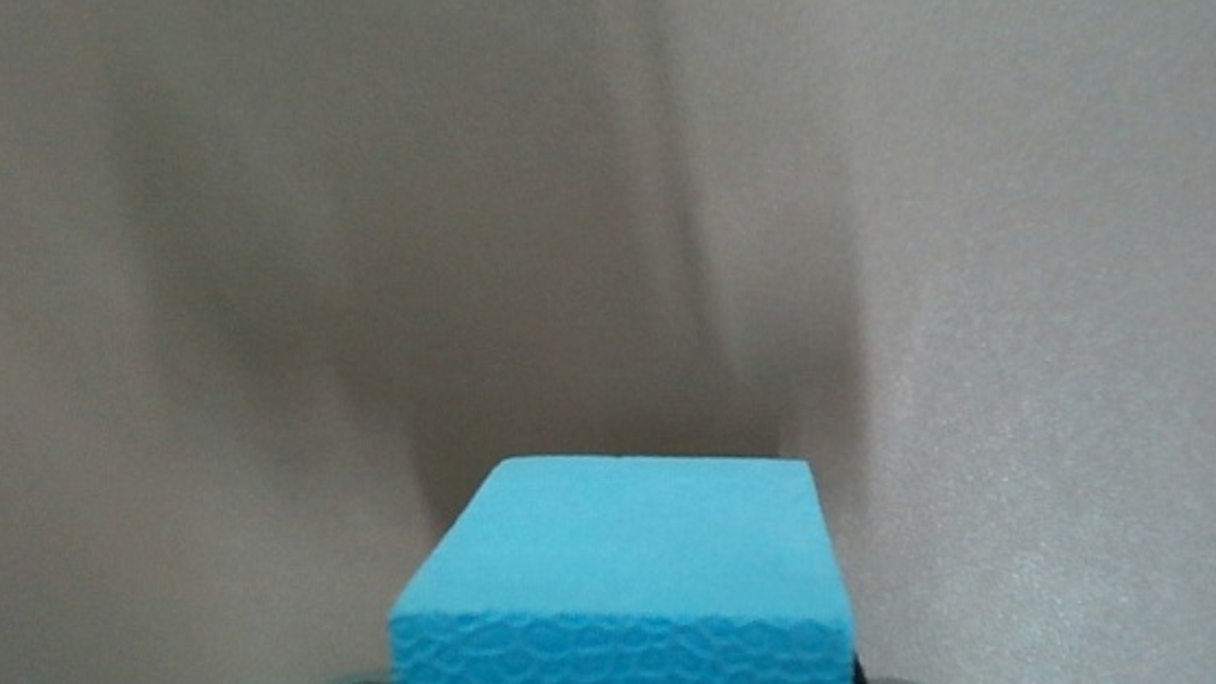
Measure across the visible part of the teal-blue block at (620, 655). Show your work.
Physical size: about 5.6 cm
Endpoints: (394, 655), (851, 655)
Size in the image = 851 - 394 = 457 px
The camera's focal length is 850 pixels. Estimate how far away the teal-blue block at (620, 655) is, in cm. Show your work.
Distance from the camera = focal length * physical size / size in the image = 850 * 5.6 / 457 = 10.4 cm
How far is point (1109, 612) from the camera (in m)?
0.174
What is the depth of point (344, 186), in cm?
17.2
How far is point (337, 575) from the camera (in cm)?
18.9
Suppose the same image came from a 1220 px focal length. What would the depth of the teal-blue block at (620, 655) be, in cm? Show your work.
Distance from the camera = focal length * physical size / size in the image = 1220 * 5.6 / 457 = 14.9 cm
